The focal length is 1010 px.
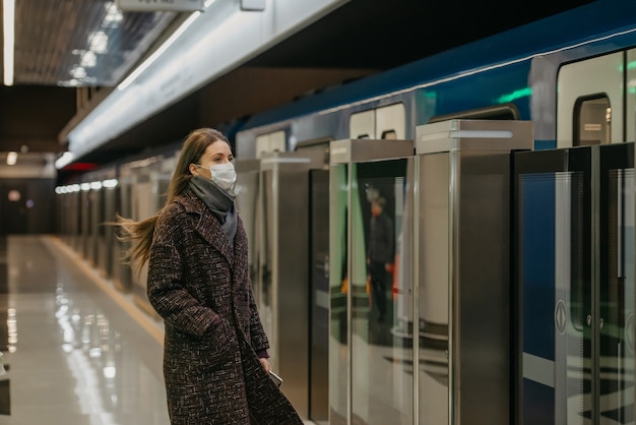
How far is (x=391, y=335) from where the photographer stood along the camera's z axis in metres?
5.34

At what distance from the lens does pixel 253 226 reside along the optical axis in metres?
7.49

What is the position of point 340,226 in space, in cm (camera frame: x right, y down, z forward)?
(13, 8, 561)

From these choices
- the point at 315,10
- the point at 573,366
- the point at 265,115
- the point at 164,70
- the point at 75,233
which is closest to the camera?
the point at 573,366

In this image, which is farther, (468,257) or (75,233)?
(75,233)

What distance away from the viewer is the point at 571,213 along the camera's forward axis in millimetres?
3744

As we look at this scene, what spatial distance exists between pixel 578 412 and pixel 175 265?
1593 millimetres

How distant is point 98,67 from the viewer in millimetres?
15164

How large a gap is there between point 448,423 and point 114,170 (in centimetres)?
1888

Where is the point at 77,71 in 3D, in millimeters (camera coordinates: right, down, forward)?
(-3747, -2194, 15734)

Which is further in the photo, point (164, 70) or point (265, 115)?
point (164, 70)

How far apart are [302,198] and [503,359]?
3064mm

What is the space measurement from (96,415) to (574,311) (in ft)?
14.8

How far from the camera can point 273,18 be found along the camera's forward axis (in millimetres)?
7859

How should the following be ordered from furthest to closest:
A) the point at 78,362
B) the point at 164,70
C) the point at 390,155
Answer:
1. the point at 164,70
2. the point at 78,362
3. the point at 390,155

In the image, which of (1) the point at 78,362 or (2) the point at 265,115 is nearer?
(1) the point at 78,362

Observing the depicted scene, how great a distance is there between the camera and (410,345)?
5016mm

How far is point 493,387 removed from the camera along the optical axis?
4156 millimetres

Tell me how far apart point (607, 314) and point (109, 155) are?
125 ft

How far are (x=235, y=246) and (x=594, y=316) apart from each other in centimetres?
138

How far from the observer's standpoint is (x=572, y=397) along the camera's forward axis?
150 inches

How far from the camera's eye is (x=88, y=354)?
32.9 feet

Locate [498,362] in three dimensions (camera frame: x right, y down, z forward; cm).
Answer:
(74, 62, 415)
